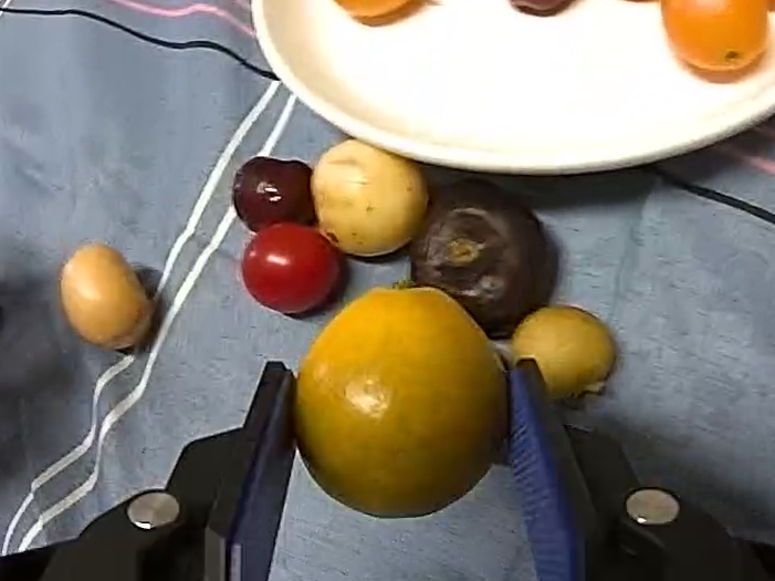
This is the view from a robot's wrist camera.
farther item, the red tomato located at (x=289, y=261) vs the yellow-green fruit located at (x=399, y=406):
the red tomato
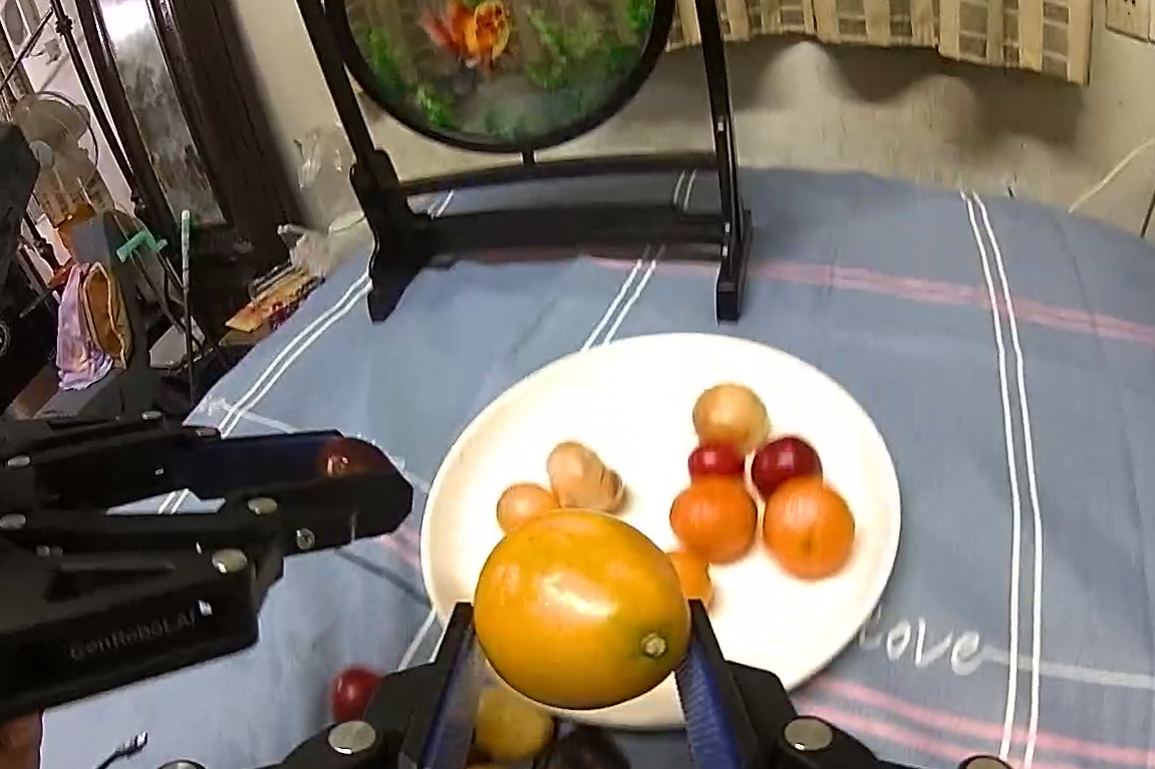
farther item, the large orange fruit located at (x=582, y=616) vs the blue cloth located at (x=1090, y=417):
the blue cloth
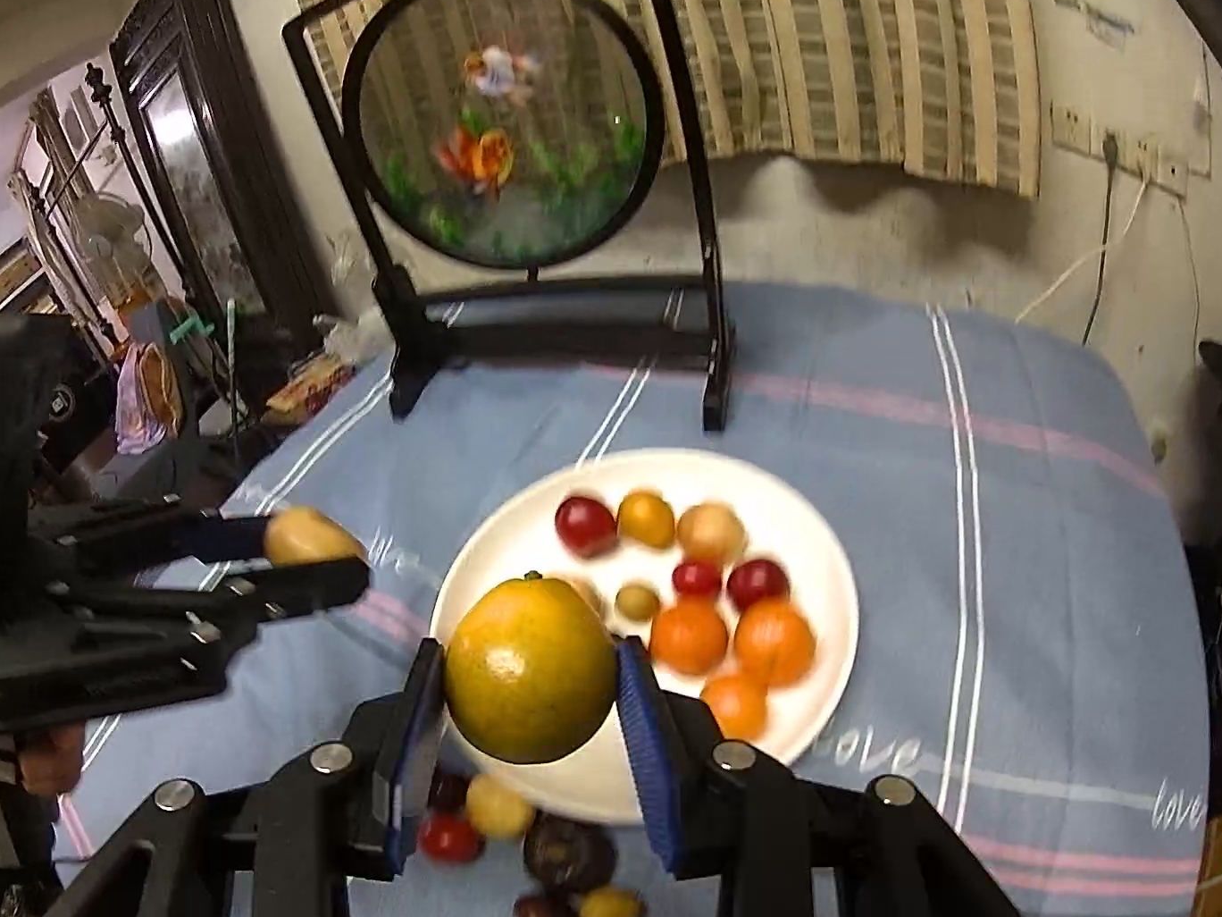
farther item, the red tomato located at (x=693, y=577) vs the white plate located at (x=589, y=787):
the red tomato
